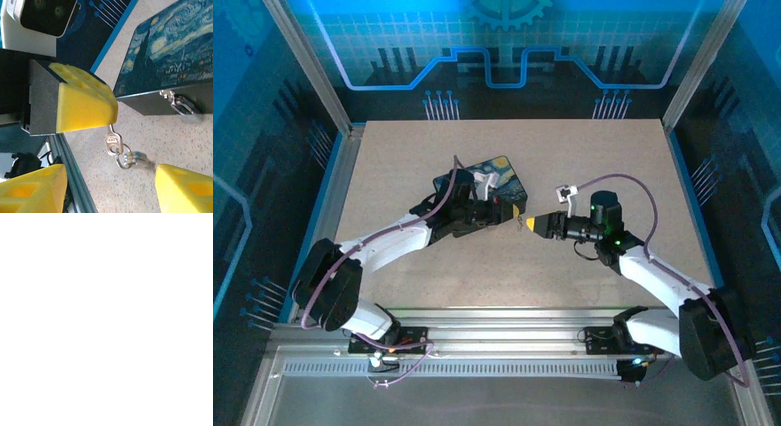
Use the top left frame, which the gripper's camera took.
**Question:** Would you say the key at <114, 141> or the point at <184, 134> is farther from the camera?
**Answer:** The point at <184, 134>.

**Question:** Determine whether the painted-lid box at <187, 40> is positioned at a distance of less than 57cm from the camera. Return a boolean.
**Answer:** True

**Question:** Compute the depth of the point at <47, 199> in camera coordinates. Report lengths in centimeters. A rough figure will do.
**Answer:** 7cm.

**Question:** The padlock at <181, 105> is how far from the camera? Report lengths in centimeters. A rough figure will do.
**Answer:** 24cm.

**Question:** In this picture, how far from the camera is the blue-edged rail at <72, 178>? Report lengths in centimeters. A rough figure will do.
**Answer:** 47cm.

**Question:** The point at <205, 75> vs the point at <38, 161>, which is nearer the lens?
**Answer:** The point at <205, 75>.

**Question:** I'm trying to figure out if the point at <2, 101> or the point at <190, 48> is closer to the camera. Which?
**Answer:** The point at <2, 101>.

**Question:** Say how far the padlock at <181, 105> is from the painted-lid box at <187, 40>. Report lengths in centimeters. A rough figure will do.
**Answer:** 9cm.

